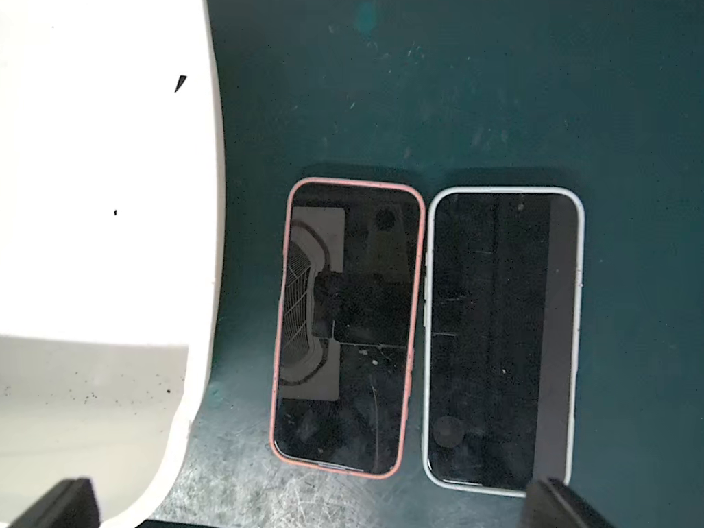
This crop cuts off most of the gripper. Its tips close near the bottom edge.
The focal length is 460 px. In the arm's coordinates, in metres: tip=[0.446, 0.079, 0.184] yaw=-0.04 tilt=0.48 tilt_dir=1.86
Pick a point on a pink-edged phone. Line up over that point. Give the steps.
Pink-edged phone: at (344, 326)
Where the gripper would land: (349, 344)
Offset right in the image ≈ -0.003 m
Offset up in the image ≈ 0.010 m
Image right, in the arm's axes = (cos(yaw), sin(yaw)) = (cos(-0.04), sin(-0.04)) = (0.999, -0.040)
Image up, in the arm's axes = (-sin(yaw), cos(yaw)) = (0.040, 0.999)
Move = offset right * image right + offset up * image up = -0.003 * (0.999, -0.040) + 0.010 * (0.040, 0.999) = (-0.003, 0.010) m
New position = tip + move = (0.446, 0.079) + (-0.003, 0.010) = (0.443, 0.089) m
Distance to move = sqrt((-0.003)^2 + 0.010^2) = 0.010 m
Lined up before moving (within 0.02 m)? 0.010 < 0.02, so yes
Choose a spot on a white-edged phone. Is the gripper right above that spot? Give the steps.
White-edged phone: at (502, 339)
Where the gripper would land: (349, 344)
Offset right in the image ≈ 0.081 m
Offset up in the image ≈ 0.005 m
Image right, in the arm's axes = (cos(yaw), sin(yaw)) = (cos(-0.04), sin(-0.04)) = (0.999, -0.040)
Image up, in the arm's axes = (-sin(yaw), cos(yaw)) = (0.040, 0.999)
Move = offset right * image right + offset up * image up = 0.081 * (0.999, -0.040) + 0.005 * (0.040, 0.999) = (0.081, 0.002) m
New position = tip + move = (0.446, 0.079) + (0.081, 0.002) = (0.527, 0.081) m
Distance to move = sqrt(0.081^2 + 0.002^2) = 0.081 m
Lined up (within 0.02 m)? 0.081 >= 0.02, so no
